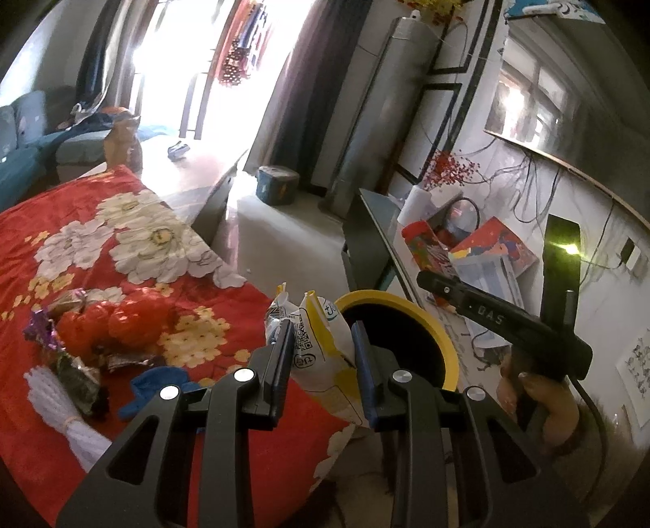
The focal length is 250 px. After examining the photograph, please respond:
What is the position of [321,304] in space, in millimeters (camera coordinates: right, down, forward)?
(-1, 18, 119)

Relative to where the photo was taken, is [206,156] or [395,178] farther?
[395,178]

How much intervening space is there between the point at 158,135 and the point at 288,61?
43.94 inches

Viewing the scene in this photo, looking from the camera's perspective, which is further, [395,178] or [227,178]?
[395,178]

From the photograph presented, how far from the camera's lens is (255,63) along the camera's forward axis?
1.967 m

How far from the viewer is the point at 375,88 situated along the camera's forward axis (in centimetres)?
144.5

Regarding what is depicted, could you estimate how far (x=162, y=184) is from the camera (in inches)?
30.74

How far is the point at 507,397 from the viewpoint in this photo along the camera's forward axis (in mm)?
149

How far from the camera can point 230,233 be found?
140.8 centimetres

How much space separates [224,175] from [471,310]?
1146mm

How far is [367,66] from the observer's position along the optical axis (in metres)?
1.511

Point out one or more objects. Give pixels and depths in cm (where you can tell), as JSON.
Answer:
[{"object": "red floral quilt", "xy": [163, 244], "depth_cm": 31.5}, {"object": "blue scrap", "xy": [159, 386]}, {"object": "crumpled white-and-yellow snack bag", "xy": [321, 345], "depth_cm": 10.8}]

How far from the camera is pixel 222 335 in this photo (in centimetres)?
24.9

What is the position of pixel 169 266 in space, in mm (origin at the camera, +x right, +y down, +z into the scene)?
(-211, -1, 294)

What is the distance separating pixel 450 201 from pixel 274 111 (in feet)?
4.860

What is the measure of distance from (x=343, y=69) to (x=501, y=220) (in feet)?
5.406

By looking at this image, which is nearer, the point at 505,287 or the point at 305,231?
the point at 505,287

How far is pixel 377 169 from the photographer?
5.976 feet
